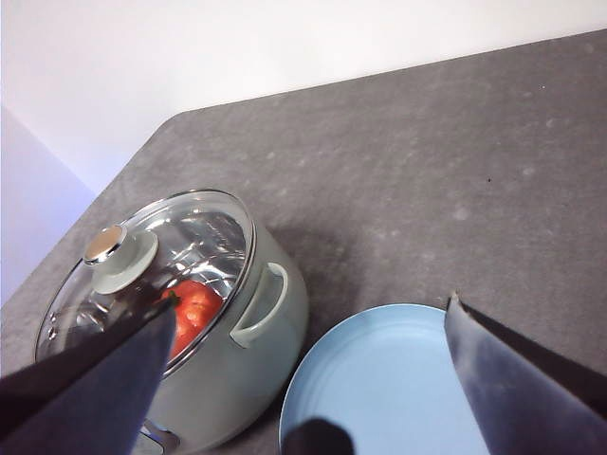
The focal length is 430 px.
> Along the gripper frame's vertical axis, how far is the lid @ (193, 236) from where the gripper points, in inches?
down 4.3
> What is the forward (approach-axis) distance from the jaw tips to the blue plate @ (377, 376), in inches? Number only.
7.8
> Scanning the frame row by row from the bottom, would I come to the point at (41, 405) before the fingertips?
Yes.
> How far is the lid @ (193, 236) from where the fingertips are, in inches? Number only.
14.4
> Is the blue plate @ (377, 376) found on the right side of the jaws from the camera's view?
Yes.
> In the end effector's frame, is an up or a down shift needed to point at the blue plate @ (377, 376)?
down
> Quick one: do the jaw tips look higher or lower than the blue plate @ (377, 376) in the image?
Higher.
